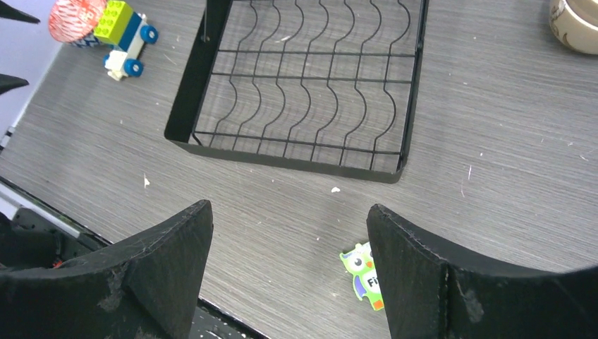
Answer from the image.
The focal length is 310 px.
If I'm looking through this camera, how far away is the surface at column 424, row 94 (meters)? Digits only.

0.377

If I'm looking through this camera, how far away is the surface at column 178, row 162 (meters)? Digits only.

0.443

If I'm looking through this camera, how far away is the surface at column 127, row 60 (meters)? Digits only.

0.485

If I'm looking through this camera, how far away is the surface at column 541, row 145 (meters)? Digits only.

0.331

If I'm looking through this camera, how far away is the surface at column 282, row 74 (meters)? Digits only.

0.419

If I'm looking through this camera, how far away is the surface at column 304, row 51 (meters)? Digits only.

0.416

